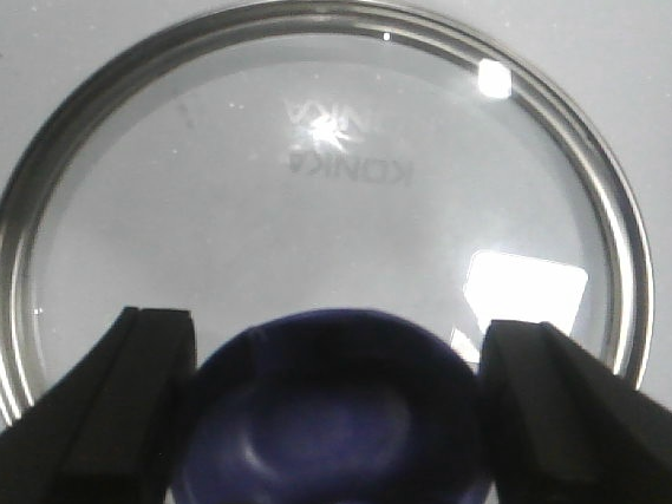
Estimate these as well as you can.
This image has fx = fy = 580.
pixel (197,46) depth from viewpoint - 13.9 centimeters
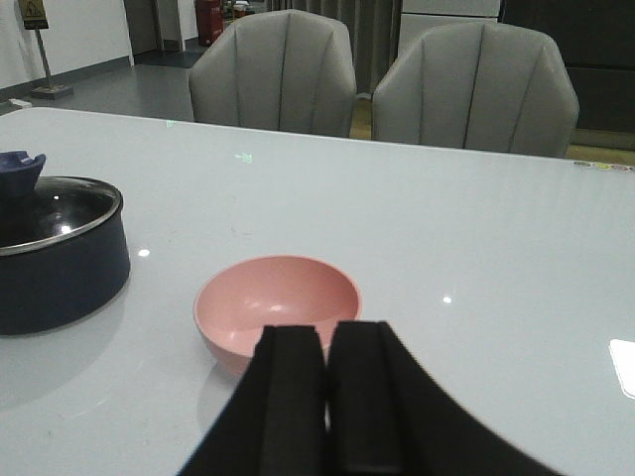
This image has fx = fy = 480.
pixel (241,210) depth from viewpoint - 65.9 centimeters
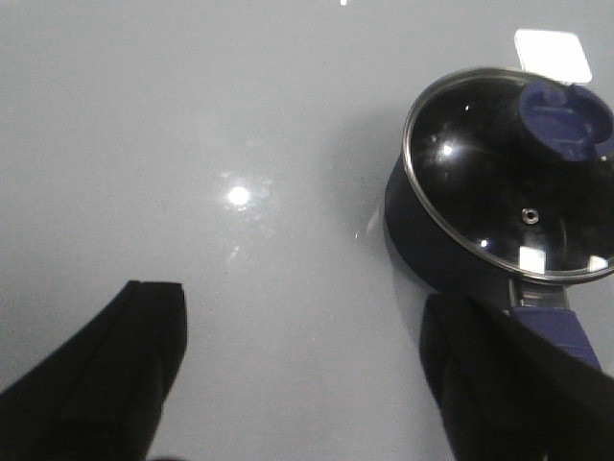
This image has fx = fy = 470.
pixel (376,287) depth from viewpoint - 37.0 centimeters
